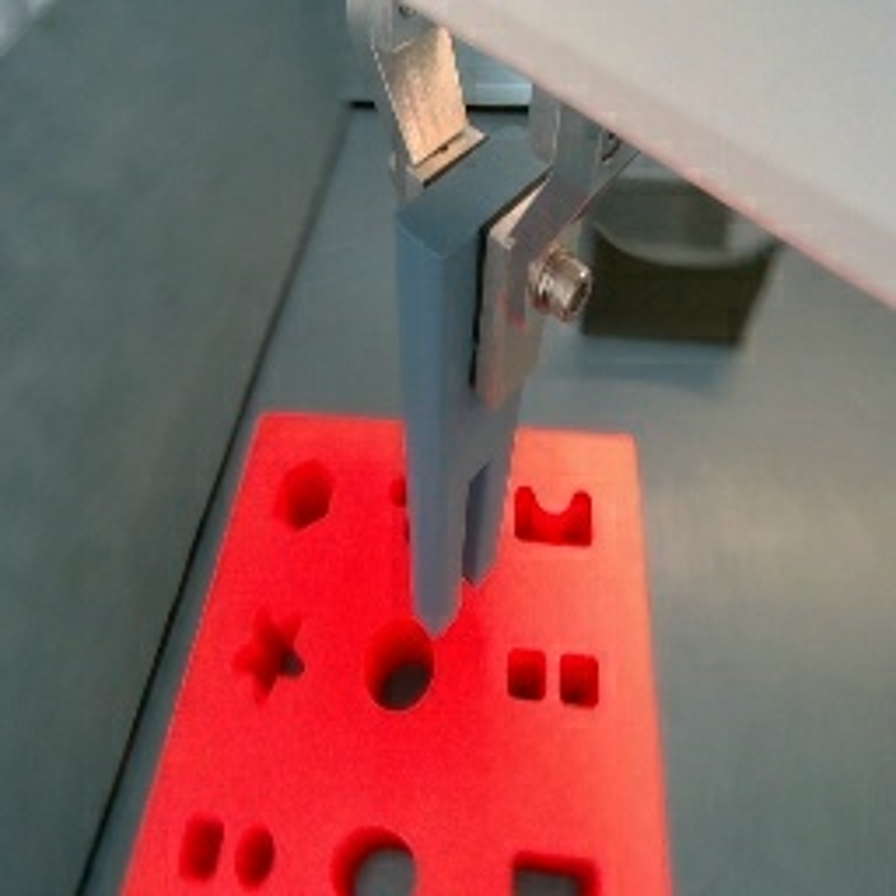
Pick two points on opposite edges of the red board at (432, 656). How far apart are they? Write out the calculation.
True size ≈ 22.7 cm
Edges: (194, 656), (649, 656)
Size in the image = 649 − 194 = 455 px
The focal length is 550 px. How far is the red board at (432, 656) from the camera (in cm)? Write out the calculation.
Depth = focal length × true size ÷ size in the image = 550 × 22.7 ÷ 455 = 27.4 cm
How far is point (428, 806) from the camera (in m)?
0.241
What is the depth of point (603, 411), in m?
0.392
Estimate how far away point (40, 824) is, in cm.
26.8
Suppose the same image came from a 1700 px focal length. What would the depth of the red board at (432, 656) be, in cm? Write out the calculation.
Depth = focal length × true size ÷ size in the image = 1700 × 22.7 ÷ 455 = 84.8 cm
